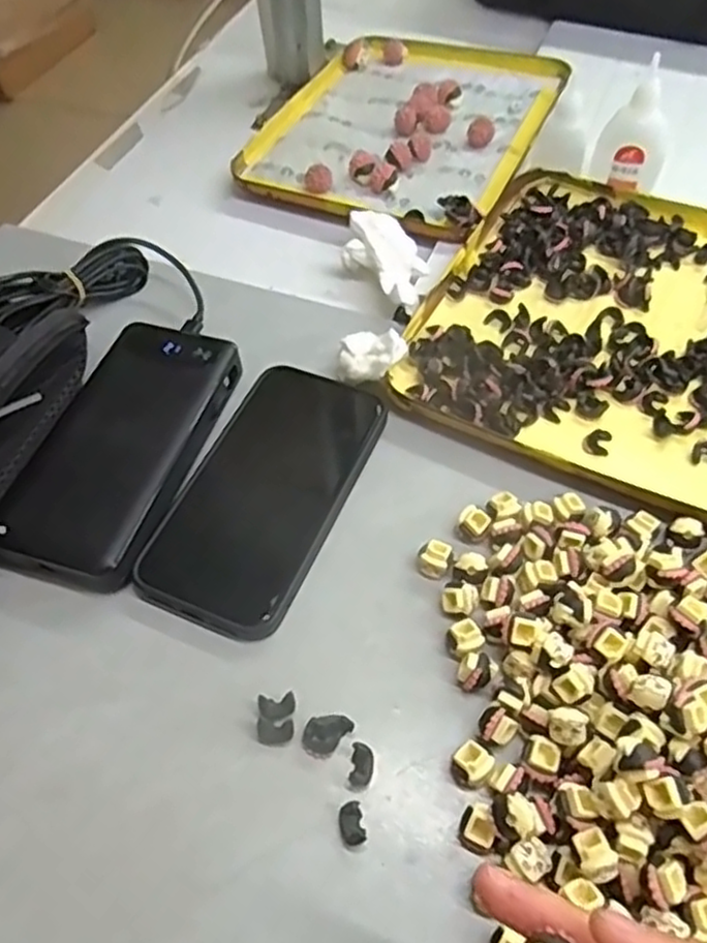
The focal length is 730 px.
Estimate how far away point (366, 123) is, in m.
0.57
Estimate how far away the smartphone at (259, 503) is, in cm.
37.9
